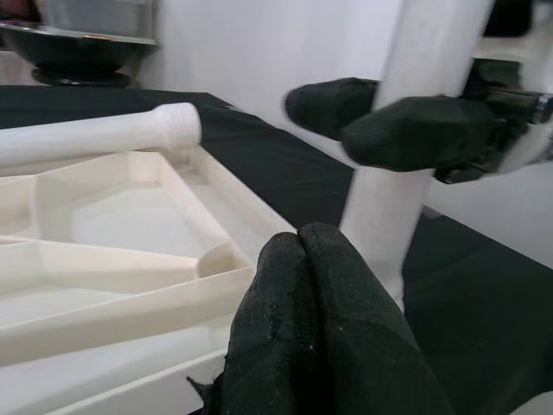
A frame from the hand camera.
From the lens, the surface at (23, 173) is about 31 cm away.
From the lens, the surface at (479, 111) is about 15 cm away.
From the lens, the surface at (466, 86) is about 17 cm away.
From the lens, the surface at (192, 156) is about 42 cm away.
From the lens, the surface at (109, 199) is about 32 cm away.
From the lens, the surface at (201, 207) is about 29 cm away.
